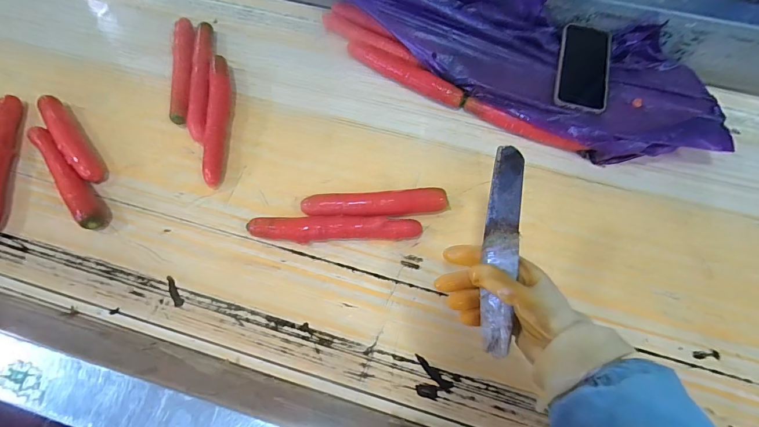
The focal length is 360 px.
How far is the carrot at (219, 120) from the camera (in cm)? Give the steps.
Endpoints: (225, 58), (210, 187)
Actual span: about 21.4 cm
Span in pixels = sqrt((225 - 210)^2 + (187 - 58)^2) = 130 px
Depth = focal length * actual span / span in pixels = 360 * 21.4 / 130 = 59.3 cm
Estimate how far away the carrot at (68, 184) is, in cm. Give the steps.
Endpoints: (29, 128), (101, 228)
Actual span: about 19.0 cm
Span in pixels = sqrt((101 - 29)^2 + (228 - 128)^2) = 123 px
Depth = focal length * actual span / span in pixels = 360 * 19.0 / 123 = 55.6 cm
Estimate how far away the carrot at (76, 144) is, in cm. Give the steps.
Endpoints: (43, 95), (98, 183)
Actual span: about 16.9 cm
Span in pixels = sqrt((98 - 43)^2 + (183 - 95)^2) = 104 px
Depth = focal length * actual span / span in pixels = 360 * 16.9 / 104 = 58.5 cm
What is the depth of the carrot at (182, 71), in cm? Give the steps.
Endpoints: (185, 17), (176, 124)
Actual span: about 19.2 cm
Span in pixels = sqrt((185 - 176)^2 + (124 - 17)^2) = 107 px
Depth = focal length * actual span / span in pixels = 360 * 19.2 / 107 = 64.6 cm
